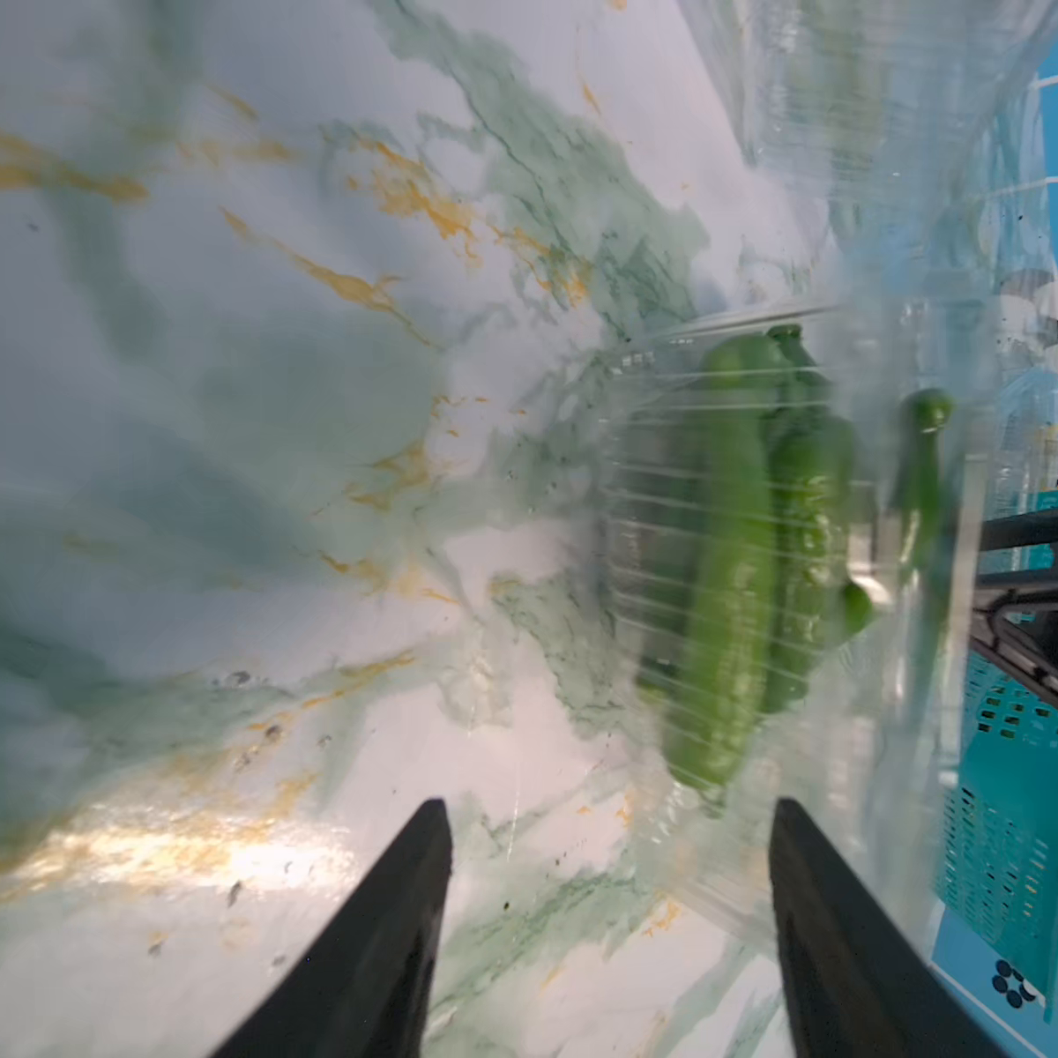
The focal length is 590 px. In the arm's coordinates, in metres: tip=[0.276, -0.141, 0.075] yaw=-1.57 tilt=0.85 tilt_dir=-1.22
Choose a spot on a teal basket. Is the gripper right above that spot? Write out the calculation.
Teal basket: at (1031, 773)
Spot straight below the gripper: (402, 692)
Gap right in the image ≈ 0.334 m
Gap up in the image ≈ -0.152 m
Image right, in the arm's axes = (cos(yaw), sin(yaw)) = (cos(-1.57), sin(-1.57)) = (0.001, -1.000)
Image up, in the arm's axes = (-sin(yaw), cos(yaw)) = (1.000, 0.001)
Move = gap right · image right + gap up · image up = 0.334 · (0.001, -1.000) + (-0.152) · (1.000, 0.001) = (-0.152, -0.334) m
Target = tip + move = (0.276, -0.141) + (-0.152, -0.334) = (0.124, -0.475) m
Distance to move = √((-0.152)² + (-0.334)²) = 0.367 m
Lined up (within 0.02 m)? 0.367 ≥ 0.02, so no
